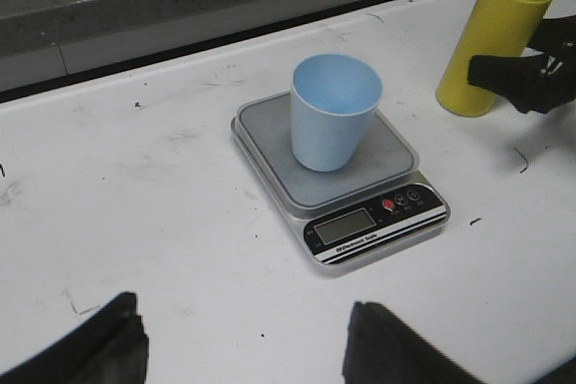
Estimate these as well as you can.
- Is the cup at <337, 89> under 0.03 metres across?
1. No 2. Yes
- 1
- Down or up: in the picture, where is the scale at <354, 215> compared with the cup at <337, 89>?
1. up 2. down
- 2
